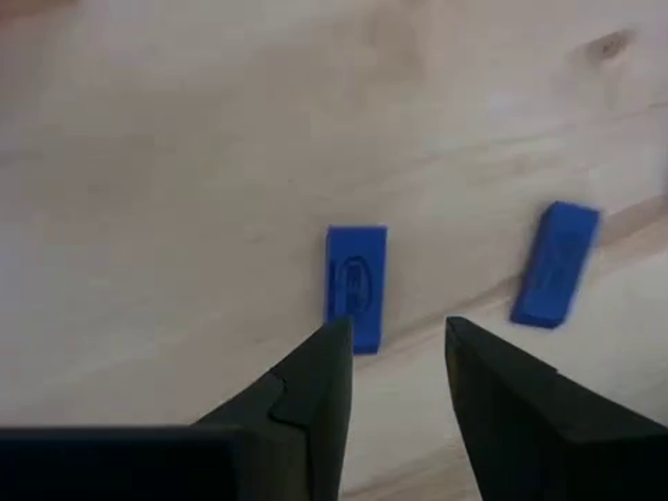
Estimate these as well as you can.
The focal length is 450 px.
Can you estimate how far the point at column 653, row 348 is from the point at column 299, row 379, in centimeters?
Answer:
Just about 18.2 cm.
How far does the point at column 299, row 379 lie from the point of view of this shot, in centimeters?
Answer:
Estimated at 7.3 cm.
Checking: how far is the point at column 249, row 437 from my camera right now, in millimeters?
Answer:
About 40 mm from the camera.
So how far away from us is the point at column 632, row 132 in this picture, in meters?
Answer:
That's 0.164 m.
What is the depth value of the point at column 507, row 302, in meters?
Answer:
I'd say 0.173 m.
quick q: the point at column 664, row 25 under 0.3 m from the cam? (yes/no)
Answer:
yes
